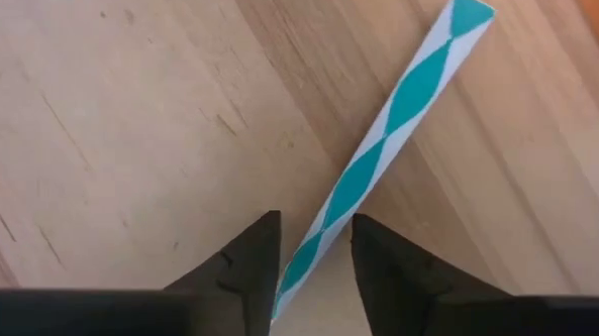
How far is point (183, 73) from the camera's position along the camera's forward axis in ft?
0.33

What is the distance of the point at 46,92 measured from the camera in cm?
9.6

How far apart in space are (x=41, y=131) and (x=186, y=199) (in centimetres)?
4.8

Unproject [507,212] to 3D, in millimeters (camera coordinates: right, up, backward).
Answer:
(70, -15, -112)

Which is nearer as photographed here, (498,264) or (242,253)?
(242,253)

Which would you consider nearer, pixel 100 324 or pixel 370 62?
pixel 100 324

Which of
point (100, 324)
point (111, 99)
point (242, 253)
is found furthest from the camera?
point (111, 99)

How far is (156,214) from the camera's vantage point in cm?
10.1

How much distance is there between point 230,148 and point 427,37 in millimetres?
66

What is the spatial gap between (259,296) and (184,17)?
0.08m

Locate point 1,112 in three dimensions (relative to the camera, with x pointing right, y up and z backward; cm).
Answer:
(-9.0, 1.7, -9.5)

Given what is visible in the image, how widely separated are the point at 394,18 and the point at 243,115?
5.6 centimetres

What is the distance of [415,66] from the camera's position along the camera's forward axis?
94 mm

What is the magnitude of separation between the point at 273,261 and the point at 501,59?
3.81 inches

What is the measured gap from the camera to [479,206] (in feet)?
0.36

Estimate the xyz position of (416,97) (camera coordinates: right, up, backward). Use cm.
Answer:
(3.3, 2.0, -9.3)

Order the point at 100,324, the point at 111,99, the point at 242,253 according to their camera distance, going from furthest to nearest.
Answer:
the point at 111,99 → the point at 242,253 → the point at 100,324

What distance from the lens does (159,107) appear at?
99mm

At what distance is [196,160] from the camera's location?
10.1cm

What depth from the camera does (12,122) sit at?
3.77 inches

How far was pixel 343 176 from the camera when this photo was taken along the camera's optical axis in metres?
0.10
